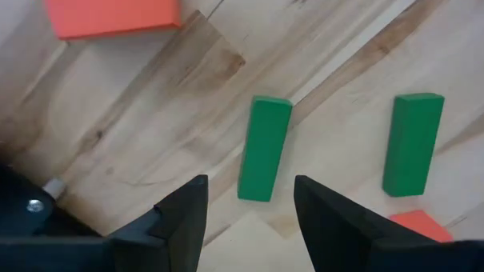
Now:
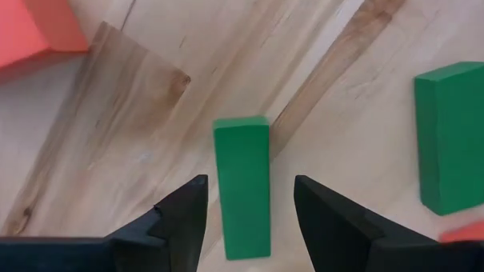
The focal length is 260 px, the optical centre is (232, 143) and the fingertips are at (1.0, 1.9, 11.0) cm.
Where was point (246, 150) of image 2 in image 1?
[275, 119]
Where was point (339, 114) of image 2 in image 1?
[340, 110]
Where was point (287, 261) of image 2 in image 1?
[278, 213]
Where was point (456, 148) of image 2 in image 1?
[412, 151]
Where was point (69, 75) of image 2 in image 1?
[160, 42]
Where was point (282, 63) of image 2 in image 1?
[309, 66]
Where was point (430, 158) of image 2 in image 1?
[393, 155]
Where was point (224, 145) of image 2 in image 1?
[258, 113]
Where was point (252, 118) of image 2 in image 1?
[281, 99]
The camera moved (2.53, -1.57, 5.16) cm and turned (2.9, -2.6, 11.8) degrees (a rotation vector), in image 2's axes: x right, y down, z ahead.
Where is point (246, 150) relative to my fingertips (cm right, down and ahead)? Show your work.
In image 1: (275, 119)
Lens distortion: small
With the camera's turn undone = (275, 119) rotated by (-2.9, 2.6, -11.8) degrees = (282, 122)
Parallax in x = 282 - 246 = 36 px
Pixels from centre = 282 - 232 = 50 px
Depth = (focal length × move right - pixels from centre × move ahead) / parallax = (260 × 2.53 - 50 × 5.16) / 36 = (657.8 - 258) / 36 = 399.8 / 36 = 11.1 cm
Right of the camera = (x - centre x) × depth / focal length = (246 - 232) × 11.1 / 260 = 0.6 cm
Down from the camera = (y - centre y) × depth / focal length = (150 - 143) × 11.1 / 260 = 0.3 cm
From the fingertips = (right, down, depth) - fingertips = (0.6, 0.3, 11.1) - (1.0, 1.9, 11.0) = (-0.4, -1.6, 0.1) cm
If I closed now, would that point be between the fingertips? maybe
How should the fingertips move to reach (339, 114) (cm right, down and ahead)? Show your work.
In image 1: (340, 110)
Lens distortion: small
With the camera's turn undone = (340, 110) rotated by (-2.9, 2.6, -11.8) degrees = (345, 100)
Parallax in y = 100 - 114 = -14 px
Pixels from centre = 100 - 143 = -43 px
Depth = (focal length × move down - pixels from centre × move ahead) / parallax = (260 × (-1.57) - (-43) × 5.16) / (-14) = (-408.2 - (-221.88)) / (-14) = -186.32 / (-14) = 13.3 cm
Right of the camera = (x - centre x) × depth / focal length = (339 - 232) × 13.3 / 260 = 5.5 cm
Down from the camera = (y - centre y) × depth / focal length = (114 - 143) × 13.3 / 260 = -1.5 cm
From the fingertips = (right, down, depth) - fingertips = (5.5, -1.5, 13.3) - (1.0, 1.9, 11.0) = (4.5, -3.4, 2.3) cm
If I closed now, would that point be between the fingertips? no
